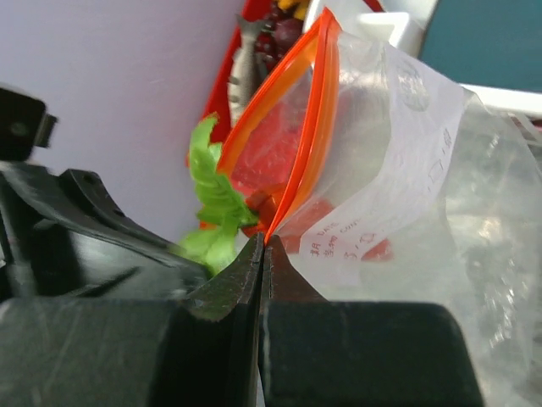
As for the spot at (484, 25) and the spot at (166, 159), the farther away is the spot at (166, 159).
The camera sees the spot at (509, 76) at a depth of 27.9 centimetres.
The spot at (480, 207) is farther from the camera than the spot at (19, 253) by 10.2 centimetres.
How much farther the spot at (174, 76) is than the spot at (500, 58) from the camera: 35.2 centimetres.
